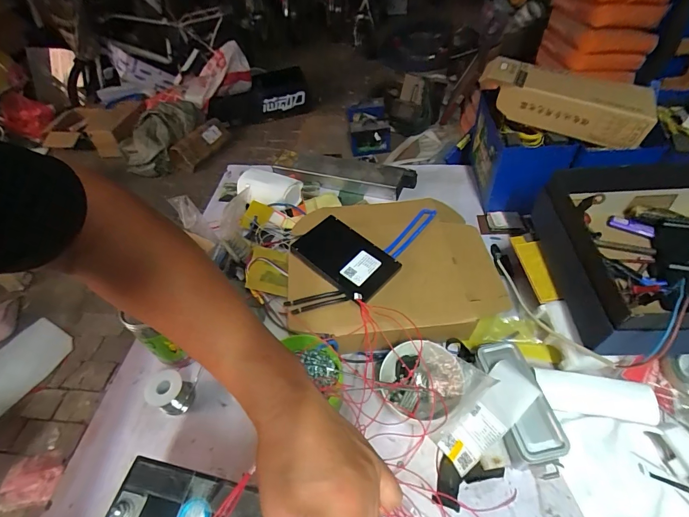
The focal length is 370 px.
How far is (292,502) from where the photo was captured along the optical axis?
0.253m

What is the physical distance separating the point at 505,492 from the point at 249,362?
0.385 metres

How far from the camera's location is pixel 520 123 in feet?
2.165

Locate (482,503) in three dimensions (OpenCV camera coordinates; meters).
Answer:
(0.172, 0.305, 0.456)

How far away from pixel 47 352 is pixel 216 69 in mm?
1967

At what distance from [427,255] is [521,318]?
0.597 ft

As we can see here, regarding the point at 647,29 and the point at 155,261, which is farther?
the point at 647,29

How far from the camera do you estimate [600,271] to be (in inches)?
22.62

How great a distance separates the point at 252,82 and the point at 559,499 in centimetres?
246.2

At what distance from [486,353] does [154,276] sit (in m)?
0.432

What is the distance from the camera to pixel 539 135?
25.43 inches

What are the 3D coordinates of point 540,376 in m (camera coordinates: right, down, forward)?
(0.276, 0.167, 0.517)

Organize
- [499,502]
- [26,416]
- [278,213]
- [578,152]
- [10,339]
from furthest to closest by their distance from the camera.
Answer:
[10,339] > [26,416] > [278,213] > [578,152] > [499,502]

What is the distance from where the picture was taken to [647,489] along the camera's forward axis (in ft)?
1.436

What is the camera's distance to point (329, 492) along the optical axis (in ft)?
0.808

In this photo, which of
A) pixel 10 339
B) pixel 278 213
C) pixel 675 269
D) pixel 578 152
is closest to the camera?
pixel 675 269

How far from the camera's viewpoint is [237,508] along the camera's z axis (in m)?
0.297

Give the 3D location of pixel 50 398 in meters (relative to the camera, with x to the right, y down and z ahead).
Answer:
(-1.098, 0.523, 1.365)

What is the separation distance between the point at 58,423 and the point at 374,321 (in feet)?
4.600

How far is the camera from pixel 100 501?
493mm

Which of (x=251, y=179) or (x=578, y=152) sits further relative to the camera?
(x=251, y=179)

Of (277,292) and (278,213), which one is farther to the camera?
(278,213)

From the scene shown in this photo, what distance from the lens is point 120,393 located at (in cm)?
58.8
